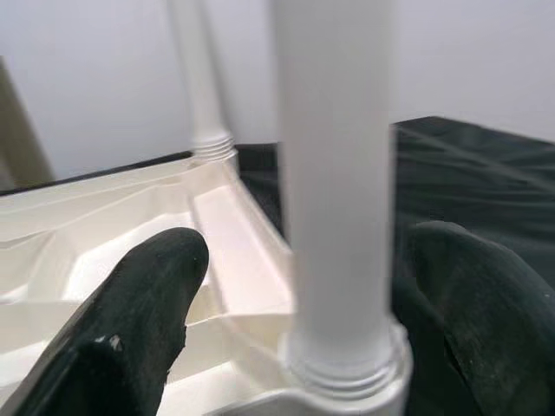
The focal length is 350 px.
0.07 m: is the spot at 191,296 farther than that from the camera?
=> yes
What is the Euclidean distance between the spot at 473,267 and the spot at 505,344? Use a full sentence.
=> A straight line from the spot at 473,267 to the spot at 505,344 would be 0.016 m long.
Using depth, how far is the spot at 469,256 from the spot at 220,154? Use a full sentence.
=> Measured in 3D, the distance from the spot at 469,256 to the spot at 220,154 is 0.469 m.
The spot at 505,344 is how far from the camera? Use a full sentence.
=> Along the camera's viewing axis, the spot at 505,344 is 0.063 m out.
How far off is the spot at 469,256 from whoever took this picture? Use a full sentence.
=> In this image, the depth of the spot at 469,256 is roughly 0.075 m.
Determine whether the spot at 220,154 or the spot at 421,251 is closer to the camera. Use a full sentence.
=> Between the spot at 421,251 and the spot at 220,154, the nearer to the camera turns out to be the spot at 421,251.
I want to know how far the spot at 212,58 is from the camera. Use a full sentence.
=> From the lens, the spot at 212,58 is about 0.497 m away.
Estimate, in the real 3D scene, the distance from the spot at 421,251 to the spot at 212,58. Use a full sentence.
=> The distance from the spot at 421,251 to the spot at 212,58 is 0.478 m.
